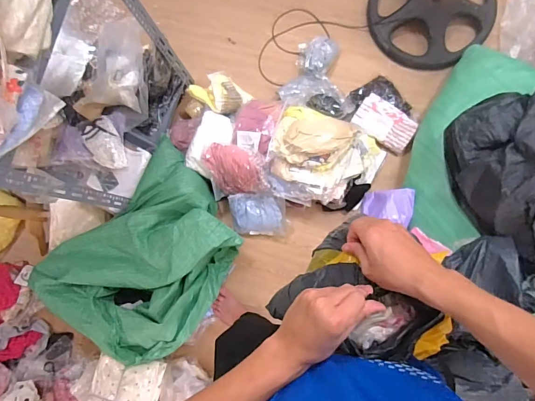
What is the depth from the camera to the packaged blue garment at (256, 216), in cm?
136.7
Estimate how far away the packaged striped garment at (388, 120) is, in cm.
135.7
